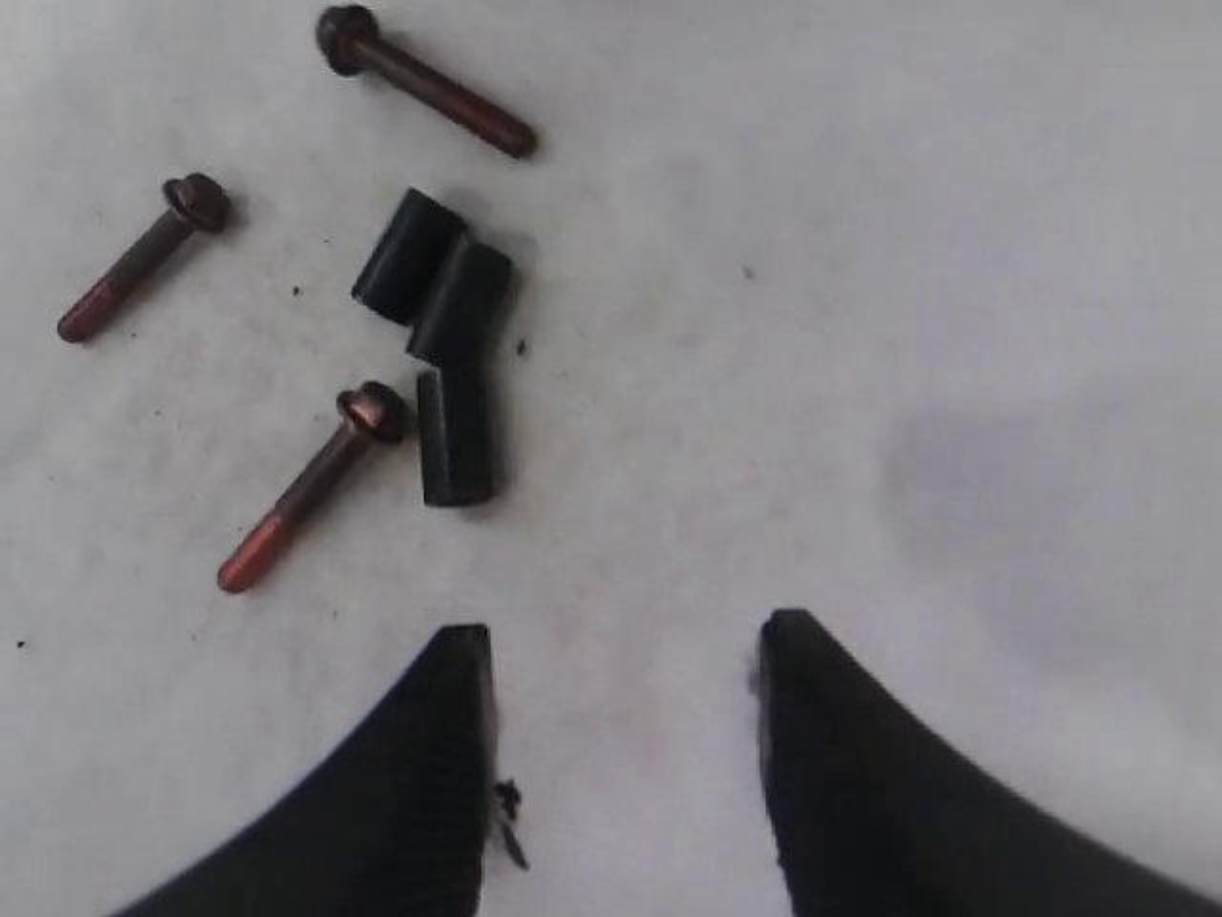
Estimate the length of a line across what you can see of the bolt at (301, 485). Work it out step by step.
Actual span ≈ 6.1 cm
Edges: (231, 555), (394, 394)
Span in pixels = sqrt((394 - 231)^2 + (555 - 394)^2) = 229 px
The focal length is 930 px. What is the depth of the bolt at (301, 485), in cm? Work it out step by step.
Depth = focal length * actual span / span in pixels = 930 * 6.1 / 229 = 24.8 cm
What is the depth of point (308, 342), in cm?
25.3
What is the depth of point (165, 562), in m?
0.26
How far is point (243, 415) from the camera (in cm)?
25.5
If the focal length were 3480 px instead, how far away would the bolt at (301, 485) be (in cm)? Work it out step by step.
Depth = focal length * actual span / span in pixels = 3480 * 6.1 / 229 = 92.7 cm
